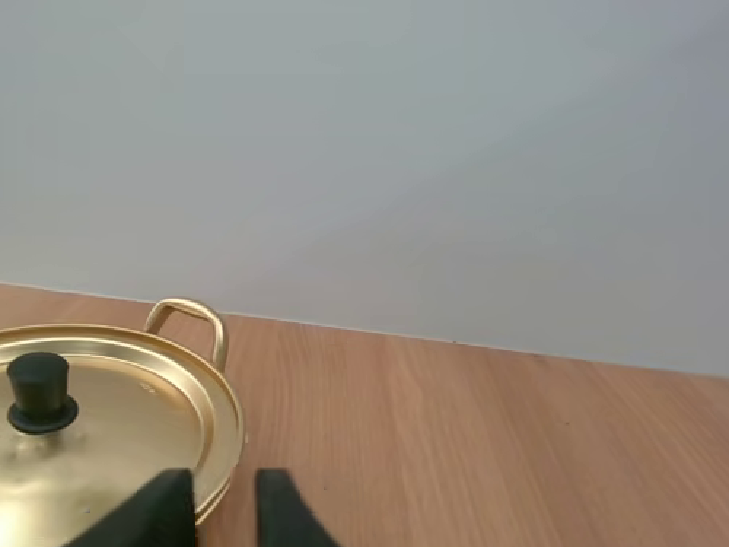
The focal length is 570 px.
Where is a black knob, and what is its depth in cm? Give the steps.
Position in the image: (41, 409)
Opposite edges: (43, 352), (43, 432)
Size in pixels = 432 − 352 = 80 px
Physical size ≈ 3.1 cm
Distance from the camera = focal length × physical size / size in pixels = 570 × 3.1 / 80 = 22.1 cm
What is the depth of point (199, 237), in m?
0.47
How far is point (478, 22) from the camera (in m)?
0.37
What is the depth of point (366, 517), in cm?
31.1
